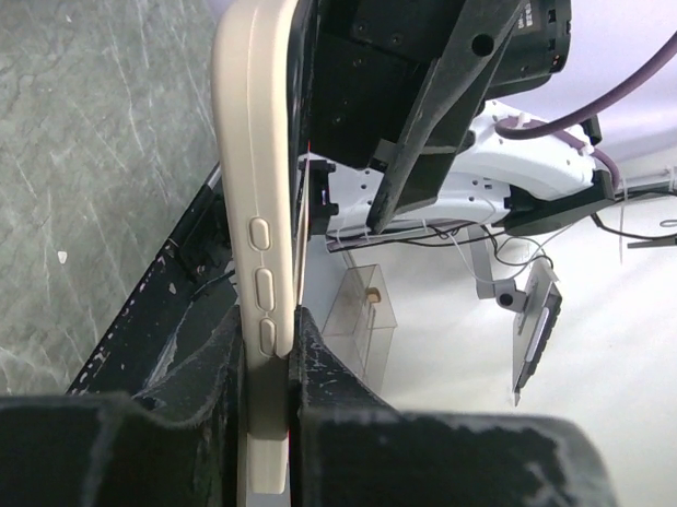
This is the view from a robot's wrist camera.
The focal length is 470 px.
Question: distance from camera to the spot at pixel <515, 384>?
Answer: 71.6 centimetres

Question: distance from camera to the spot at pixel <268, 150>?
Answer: 8.4 centimetres

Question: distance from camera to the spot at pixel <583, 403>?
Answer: 108.6 centimetres

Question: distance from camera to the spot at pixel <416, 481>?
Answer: 3.2 centimetres

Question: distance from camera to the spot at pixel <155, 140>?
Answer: 48.8 centimetres

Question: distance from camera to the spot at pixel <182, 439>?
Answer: 4.4 centimetres

